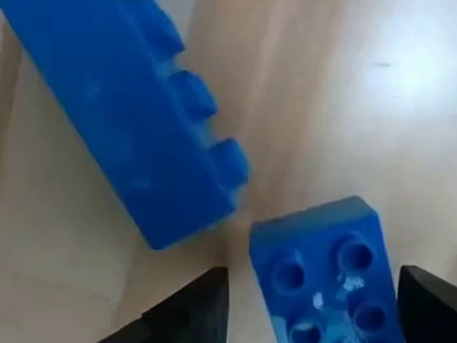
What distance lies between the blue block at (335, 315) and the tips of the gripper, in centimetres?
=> 1.2
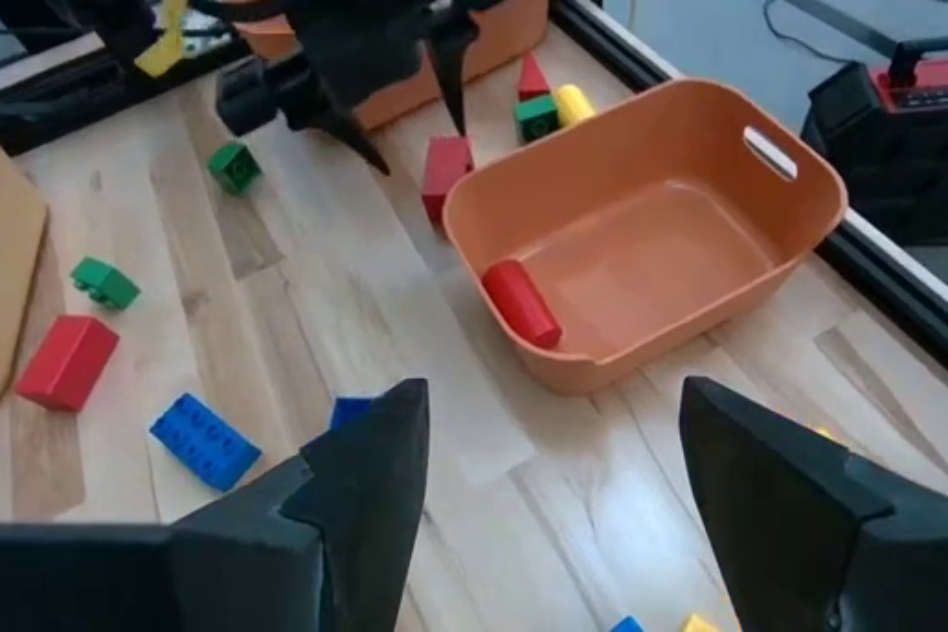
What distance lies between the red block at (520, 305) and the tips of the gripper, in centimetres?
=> 26.2
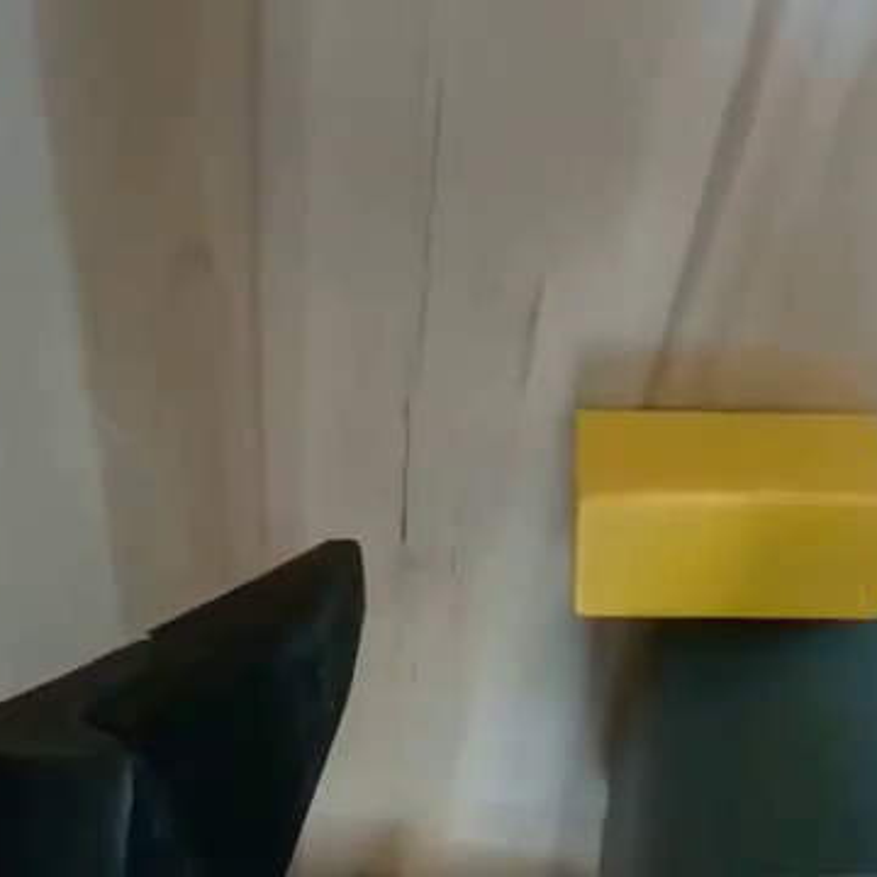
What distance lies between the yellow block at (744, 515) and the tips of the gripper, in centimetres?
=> 3.6
